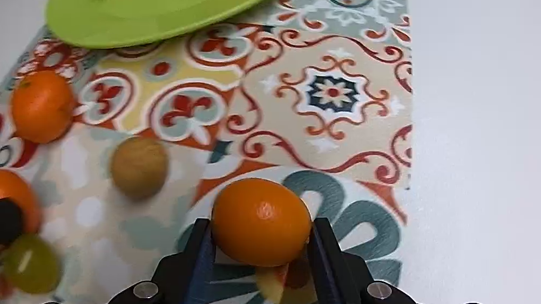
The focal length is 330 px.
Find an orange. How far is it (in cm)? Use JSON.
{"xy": [261, 223], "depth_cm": 10.2}
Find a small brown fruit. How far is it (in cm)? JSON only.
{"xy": [141, 162], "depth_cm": 12.9}
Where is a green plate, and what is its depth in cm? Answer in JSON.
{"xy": [162, 4], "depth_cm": 21.3}
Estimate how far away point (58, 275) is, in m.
0.121
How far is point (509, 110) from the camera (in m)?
0.150
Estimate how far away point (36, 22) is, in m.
0.240
